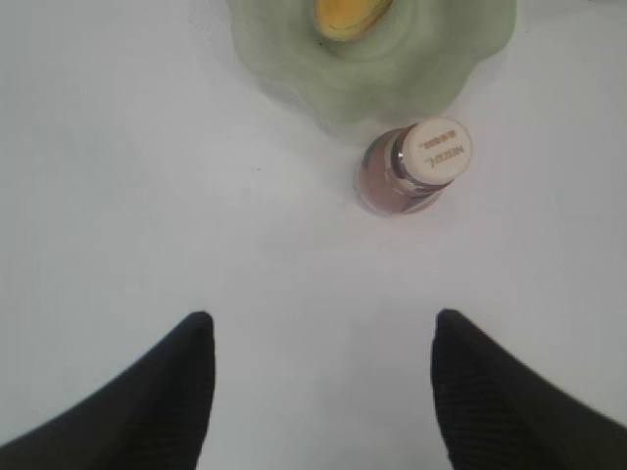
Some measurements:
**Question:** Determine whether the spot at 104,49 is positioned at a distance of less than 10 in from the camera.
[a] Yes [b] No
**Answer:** b

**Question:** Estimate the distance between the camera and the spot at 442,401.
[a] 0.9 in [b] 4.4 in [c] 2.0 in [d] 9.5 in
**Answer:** b

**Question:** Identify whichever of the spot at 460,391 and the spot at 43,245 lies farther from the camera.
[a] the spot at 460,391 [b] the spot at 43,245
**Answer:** b

